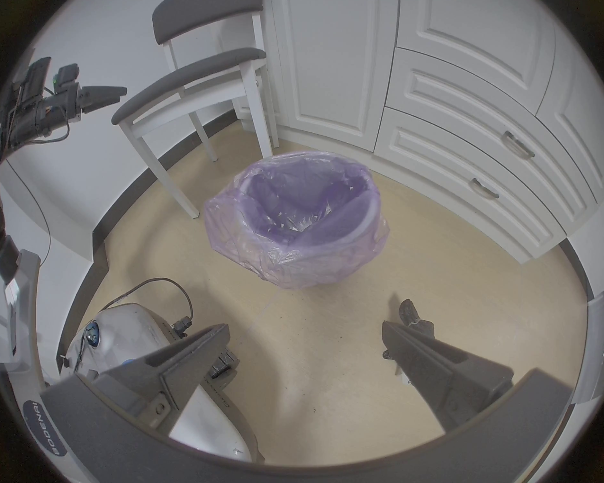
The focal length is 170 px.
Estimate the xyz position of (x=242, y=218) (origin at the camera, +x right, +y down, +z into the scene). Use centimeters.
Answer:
(-8.6, -3.4, 23.5)

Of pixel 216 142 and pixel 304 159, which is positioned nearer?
pixel 304 159

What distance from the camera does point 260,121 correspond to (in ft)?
1.06

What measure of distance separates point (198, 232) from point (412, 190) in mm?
814

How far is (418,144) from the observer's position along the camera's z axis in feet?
1.35

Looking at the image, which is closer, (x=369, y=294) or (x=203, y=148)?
(x=369, y=294)

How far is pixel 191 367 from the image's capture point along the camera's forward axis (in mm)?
51

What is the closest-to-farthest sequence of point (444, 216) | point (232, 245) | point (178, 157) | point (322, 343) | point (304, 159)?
point (232, 245)
point (304, 159)
point (322, 343)
point (444, 216)
point (178, 157)

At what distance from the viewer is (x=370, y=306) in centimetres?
38.9

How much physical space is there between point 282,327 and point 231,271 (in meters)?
0.21

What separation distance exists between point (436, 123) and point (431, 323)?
517 mm

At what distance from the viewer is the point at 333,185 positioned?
315mm

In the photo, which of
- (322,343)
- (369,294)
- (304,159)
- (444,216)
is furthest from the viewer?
(444,216)

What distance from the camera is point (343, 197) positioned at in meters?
0.31

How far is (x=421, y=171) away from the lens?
0.47 m

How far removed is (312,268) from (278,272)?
0.136ft

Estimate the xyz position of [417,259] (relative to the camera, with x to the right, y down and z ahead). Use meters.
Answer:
(0.342, 0.054, 0.433)

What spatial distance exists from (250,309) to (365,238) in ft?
1.12

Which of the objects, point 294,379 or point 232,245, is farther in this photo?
point 294,379

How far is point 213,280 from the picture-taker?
1.479 ft

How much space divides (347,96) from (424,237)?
0.52m

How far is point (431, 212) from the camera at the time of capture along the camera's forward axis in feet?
1.67

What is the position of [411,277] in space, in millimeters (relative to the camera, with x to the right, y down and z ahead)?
(306, 100, 411)
